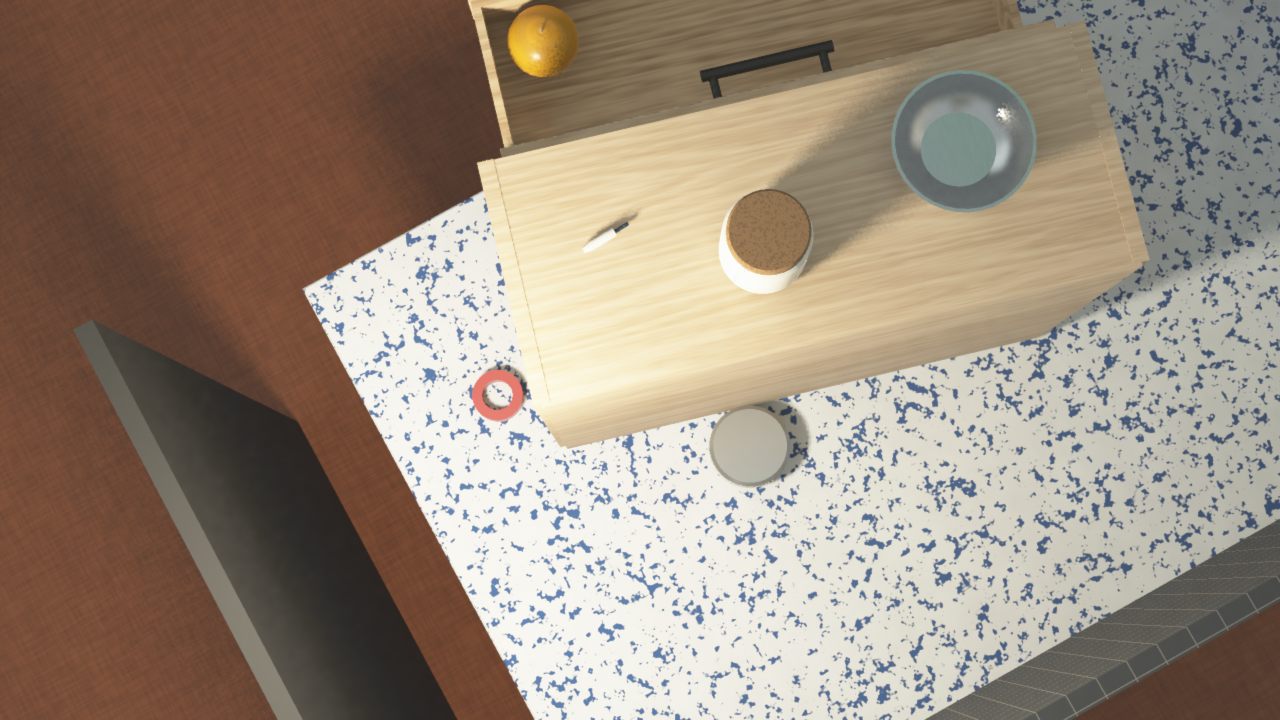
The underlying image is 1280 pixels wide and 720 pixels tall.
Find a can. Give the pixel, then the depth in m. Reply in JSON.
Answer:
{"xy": [749, 446], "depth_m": 2.117}

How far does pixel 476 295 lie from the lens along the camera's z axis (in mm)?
2174

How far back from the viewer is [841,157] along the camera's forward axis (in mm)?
1716

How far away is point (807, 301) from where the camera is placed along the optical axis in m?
1.702

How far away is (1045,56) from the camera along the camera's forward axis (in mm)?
1725

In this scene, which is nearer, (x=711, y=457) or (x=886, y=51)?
(x=886, y=51)

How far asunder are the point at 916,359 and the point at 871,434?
11.5 cm

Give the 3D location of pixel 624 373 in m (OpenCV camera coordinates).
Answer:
(-0.013, 0.011, 1.696)

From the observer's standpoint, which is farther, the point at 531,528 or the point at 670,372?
the point at 531,528

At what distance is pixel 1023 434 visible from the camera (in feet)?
7.057

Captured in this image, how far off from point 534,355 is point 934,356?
55.6cm

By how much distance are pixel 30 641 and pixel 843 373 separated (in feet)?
4.847

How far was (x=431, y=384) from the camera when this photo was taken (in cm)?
216.3

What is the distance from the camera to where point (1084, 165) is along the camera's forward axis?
1.714m

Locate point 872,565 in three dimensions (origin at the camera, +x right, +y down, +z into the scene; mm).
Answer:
(244, 216, 2136)

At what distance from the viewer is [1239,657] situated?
115.58 inches

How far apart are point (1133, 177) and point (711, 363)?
2.313 ft

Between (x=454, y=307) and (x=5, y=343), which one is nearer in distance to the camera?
(x=454, y=307)
